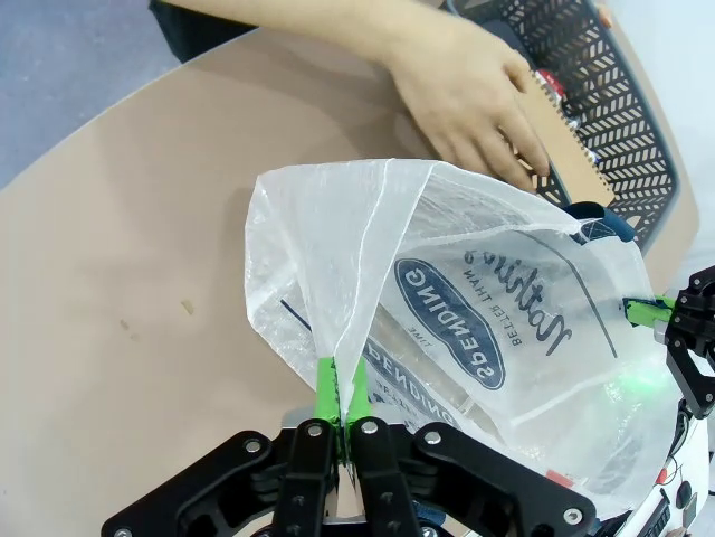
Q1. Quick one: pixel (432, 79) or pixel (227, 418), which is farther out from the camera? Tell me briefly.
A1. Pixel (227, 418), by depth.

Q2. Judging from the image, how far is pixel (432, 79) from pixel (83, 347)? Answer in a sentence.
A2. I get 357 mm.

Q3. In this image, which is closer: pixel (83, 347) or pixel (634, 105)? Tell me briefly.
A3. Pixel (83, 347), I think.

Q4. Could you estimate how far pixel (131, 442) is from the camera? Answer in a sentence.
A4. I'd say 304 mm.

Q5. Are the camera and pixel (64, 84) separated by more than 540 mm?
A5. Yes.

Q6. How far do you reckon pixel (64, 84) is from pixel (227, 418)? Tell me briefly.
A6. Best guess: 1309 mm.

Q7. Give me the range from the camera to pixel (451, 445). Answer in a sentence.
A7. Pixel (451, 445) sits about 99 mm away.

